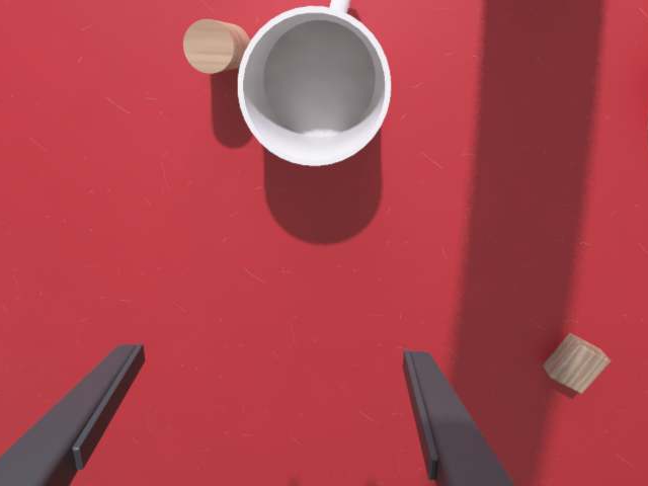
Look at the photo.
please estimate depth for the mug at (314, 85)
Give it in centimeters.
37.3 centimeters
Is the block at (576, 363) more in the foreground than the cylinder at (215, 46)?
no
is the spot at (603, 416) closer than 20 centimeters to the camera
no
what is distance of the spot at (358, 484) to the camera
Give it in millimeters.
503 millimeters
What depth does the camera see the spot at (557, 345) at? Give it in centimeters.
44.5 centimeters
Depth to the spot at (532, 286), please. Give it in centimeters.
42.7 centimeters
